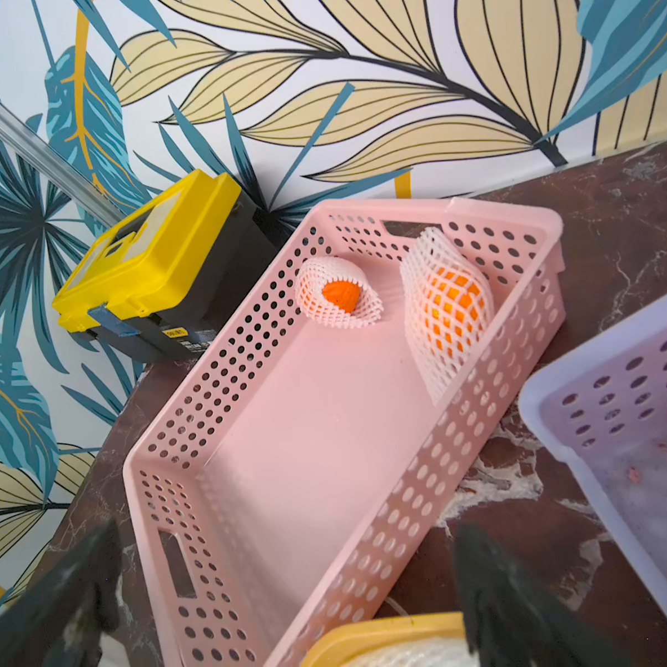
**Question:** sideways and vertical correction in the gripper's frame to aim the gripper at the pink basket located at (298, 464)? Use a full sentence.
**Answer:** In the gripper's frame, pointing the fingers straight at the pink basket located at (298, 464) calls for a shift of 0.012 metres to the right and 0.172 metres down.

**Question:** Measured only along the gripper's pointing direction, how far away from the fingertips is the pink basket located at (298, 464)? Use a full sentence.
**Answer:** The approach depth from the fingertips to the pink basket located at (298, 464) is about 0.197 metres.

